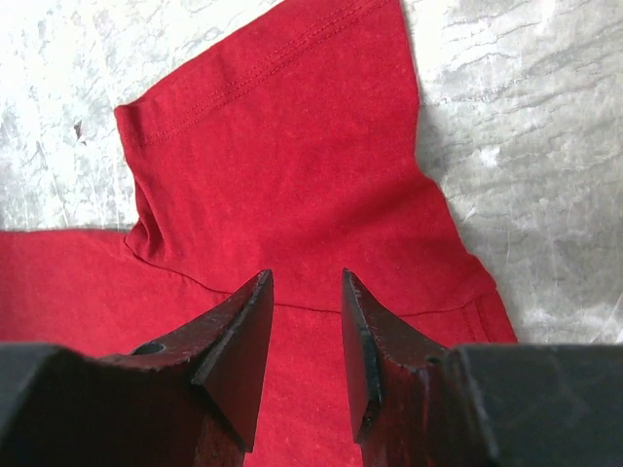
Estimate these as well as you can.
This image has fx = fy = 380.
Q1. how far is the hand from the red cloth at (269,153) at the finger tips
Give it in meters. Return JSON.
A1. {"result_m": 0.082}

